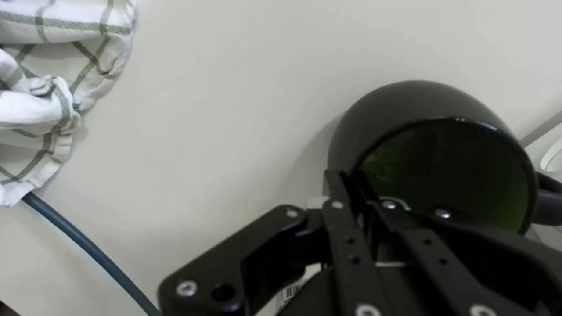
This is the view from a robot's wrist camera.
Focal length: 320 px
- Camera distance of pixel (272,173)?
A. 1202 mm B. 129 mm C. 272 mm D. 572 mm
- C
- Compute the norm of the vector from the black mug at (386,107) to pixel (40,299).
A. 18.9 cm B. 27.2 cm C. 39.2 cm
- C
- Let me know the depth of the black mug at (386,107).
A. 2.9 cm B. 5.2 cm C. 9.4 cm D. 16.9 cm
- D
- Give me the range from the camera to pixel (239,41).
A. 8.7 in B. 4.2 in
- A
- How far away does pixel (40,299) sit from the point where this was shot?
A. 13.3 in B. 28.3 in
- A
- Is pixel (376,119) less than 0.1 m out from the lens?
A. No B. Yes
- A
